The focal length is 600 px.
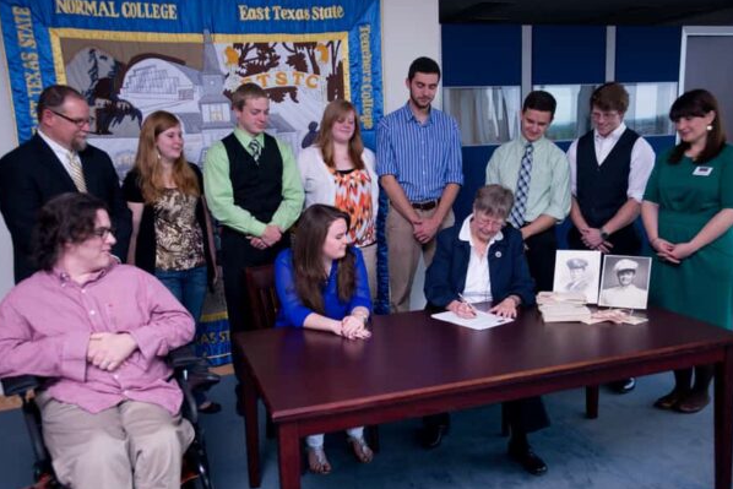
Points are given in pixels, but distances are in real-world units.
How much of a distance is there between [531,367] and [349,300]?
2.84 ft

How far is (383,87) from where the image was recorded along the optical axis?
401 cm

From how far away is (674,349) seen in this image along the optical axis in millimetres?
1990

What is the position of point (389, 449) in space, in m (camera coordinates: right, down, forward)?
(0.11, 0.95, 2.78)

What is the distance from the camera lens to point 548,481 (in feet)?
8.08

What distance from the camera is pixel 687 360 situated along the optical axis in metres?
2.05

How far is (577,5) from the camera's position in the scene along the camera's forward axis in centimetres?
590

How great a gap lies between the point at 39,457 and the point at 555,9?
6011 mm

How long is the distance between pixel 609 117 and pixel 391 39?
1.54 metres

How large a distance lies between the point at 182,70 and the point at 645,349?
2.93 m

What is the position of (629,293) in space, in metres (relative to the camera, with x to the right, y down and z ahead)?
(1.06, 0.20, 2.41)

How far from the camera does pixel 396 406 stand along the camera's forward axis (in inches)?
67.7

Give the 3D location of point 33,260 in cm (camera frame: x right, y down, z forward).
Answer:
(-107, 5, 197)

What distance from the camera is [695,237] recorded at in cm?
282

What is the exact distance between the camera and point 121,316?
1992mm

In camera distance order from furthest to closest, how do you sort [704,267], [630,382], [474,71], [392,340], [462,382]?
1. [474,71]
2. [630,382]
3. [704,267]
4. [392,340]
5. [462,382]

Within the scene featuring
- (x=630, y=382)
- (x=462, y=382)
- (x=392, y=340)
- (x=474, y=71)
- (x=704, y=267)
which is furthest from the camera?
(x=474, y=71)

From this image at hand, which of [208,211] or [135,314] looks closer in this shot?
[135,314]

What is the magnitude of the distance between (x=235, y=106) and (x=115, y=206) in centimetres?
76

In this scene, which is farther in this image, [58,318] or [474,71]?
[474,71]

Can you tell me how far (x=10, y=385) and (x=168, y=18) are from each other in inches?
96.4

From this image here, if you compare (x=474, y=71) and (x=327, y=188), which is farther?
(x=474, y=71)

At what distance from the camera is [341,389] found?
68.1 inches
